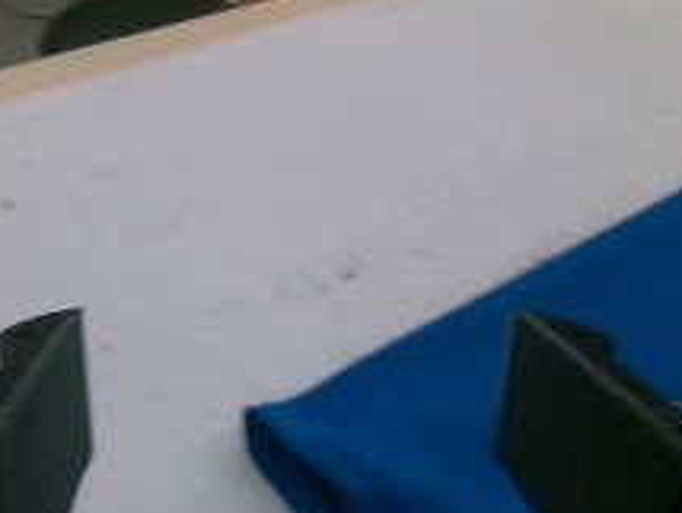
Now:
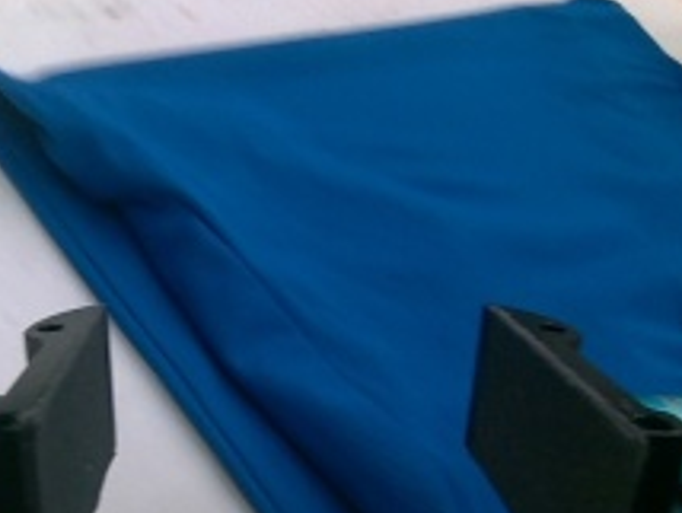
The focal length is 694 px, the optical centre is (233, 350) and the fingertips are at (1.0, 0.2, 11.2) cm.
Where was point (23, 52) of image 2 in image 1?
[283, 356]
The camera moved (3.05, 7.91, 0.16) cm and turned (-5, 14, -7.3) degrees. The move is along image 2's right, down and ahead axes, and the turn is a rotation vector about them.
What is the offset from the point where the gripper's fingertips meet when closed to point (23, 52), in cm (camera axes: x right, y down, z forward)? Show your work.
Match in image 1: (283, 356)
Lens distortion: small
Without the rotation = (283, 356) rotated by (5, -14, 7.3) degrees = (115, 290)
Disparity in y = 290 − 52 = 238 px
Pixels from centre = 290 − 350 = -60 px
Depth = (focal length × move down − pixels from centre × move ahead) ÷ disparity = (694 × 7.91 − (-60) × 0.16) ÷ 238 = (5489.54 − (-9.6)) ÷ 238 = 5499.14 ÷ 238 = 23.1 cm
Right of the camera = (x − centre x) × depth ÷ focal length = (23 − 233) × 23.1 ÷ 694 = -7.0 cm
Down from the camera = (y − centre y) × depth ÷ focal length = (52 − 350) × 23.1 ÷ 694 = -9.9 cm
Offset = (right, down, depth) − fingertips = (-7.0, -9.9, 23.1) − (1.0, 0.2, 11.2) = (-8.0, -10.1, 11.9) cm
Between the fingers? no
